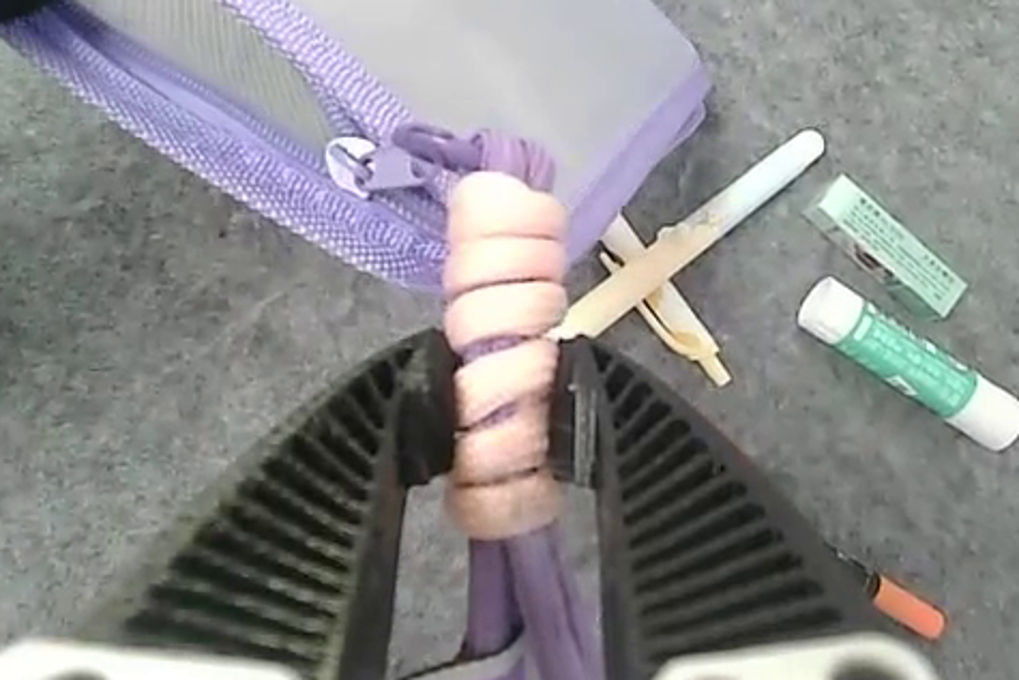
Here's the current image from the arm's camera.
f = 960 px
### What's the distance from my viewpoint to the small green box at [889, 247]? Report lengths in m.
0.337 m

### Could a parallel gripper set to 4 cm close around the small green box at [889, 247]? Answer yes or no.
yes

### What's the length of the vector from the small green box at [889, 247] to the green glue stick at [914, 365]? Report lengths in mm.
41 mm

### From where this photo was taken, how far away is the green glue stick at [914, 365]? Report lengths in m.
0.323 m

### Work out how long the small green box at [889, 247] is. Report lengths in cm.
6.0 cm

